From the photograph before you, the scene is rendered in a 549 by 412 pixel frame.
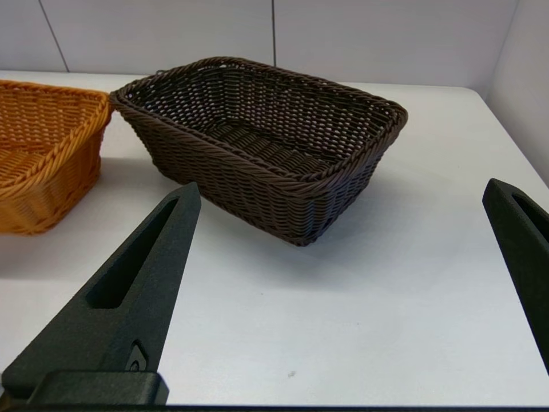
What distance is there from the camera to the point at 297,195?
0.31 meters

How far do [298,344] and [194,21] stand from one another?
59.9cm

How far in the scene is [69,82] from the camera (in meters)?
0.74

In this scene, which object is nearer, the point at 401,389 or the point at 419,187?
the point at 401,389

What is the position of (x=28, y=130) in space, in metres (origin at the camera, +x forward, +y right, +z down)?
(0.513, -0.320, -0.099)

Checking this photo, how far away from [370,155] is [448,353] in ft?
0.60

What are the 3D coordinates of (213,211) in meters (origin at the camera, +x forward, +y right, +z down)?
(0.434, -0.069, 0.006)

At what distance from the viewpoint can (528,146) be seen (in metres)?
0.54

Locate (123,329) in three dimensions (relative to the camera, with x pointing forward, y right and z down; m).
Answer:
(0.075, -0.029, 0.024)

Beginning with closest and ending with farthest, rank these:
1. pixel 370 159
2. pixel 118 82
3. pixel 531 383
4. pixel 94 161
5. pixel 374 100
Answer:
pixel 531 383 → pixel 370 159 → pixel 374 100 → pixel 94 161 → pixel 118 82

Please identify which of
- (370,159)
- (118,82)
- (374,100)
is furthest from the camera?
(118,82)

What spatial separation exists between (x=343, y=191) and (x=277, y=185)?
0.251 ft

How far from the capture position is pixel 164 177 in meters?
0.49

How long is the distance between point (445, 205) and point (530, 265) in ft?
1.18

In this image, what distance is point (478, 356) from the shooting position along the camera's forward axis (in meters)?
0.28

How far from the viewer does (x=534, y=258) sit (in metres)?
0.09

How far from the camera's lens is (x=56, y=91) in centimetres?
47.5

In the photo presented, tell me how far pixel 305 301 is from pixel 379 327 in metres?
0.07

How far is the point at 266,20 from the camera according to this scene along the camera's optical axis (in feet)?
2.14

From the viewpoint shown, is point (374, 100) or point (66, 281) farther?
point (374, 100)

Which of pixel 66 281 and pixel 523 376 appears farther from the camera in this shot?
pixel 66 281

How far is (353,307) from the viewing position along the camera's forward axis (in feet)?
1.05

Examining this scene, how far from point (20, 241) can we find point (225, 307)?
0.794 ft
